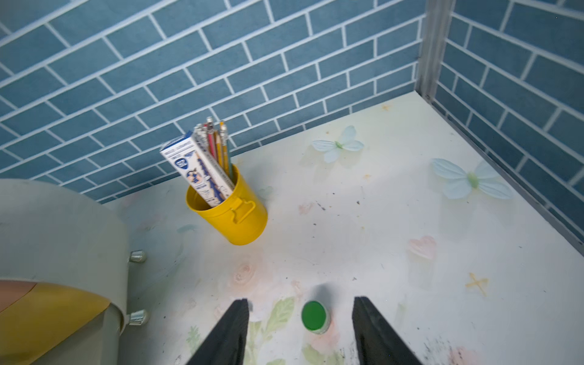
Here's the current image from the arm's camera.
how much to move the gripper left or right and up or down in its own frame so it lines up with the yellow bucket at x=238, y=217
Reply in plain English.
It's 9.5 centimeters left and 10.0 centimeters down in the gripper's frame.
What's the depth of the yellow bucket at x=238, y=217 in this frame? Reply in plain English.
33.6 centimeters, roughly.
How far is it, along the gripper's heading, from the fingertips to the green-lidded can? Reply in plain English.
Roughly 10.4 centimeters ahead of the tips.
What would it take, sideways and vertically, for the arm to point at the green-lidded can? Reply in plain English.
Shift it 2.4 centimeters right and 15.9 centimeters down.
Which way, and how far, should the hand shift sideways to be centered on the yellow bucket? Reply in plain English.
For the yellow bucket: 9.5 centimeters left.
